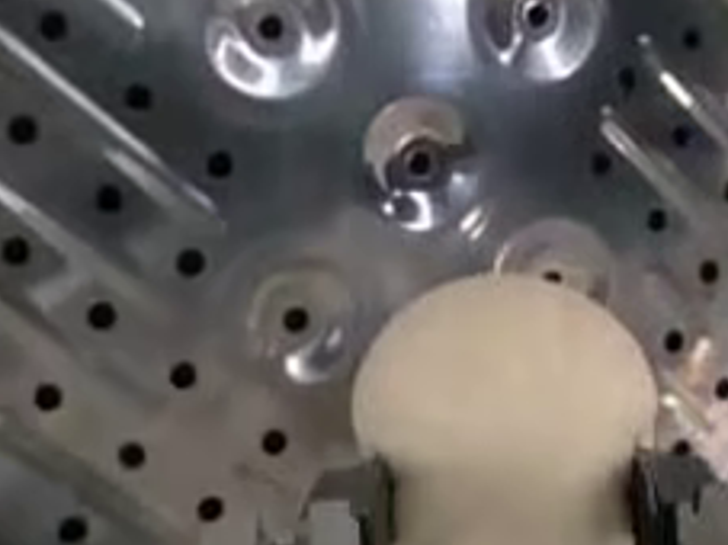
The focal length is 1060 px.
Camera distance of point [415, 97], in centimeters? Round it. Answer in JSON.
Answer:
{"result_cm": 27}
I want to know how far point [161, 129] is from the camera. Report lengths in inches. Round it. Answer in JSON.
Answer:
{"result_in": 10}
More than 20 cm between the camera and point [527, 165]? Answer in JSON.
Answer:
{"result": true}
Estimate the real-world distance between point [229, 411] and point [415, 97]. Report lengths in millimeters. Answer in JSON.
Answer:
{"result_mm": 91}
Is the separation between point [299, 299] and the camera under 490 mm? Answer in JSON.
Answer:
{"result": true}
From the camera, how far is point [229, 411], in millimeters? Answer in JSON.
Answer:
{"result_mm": 268}
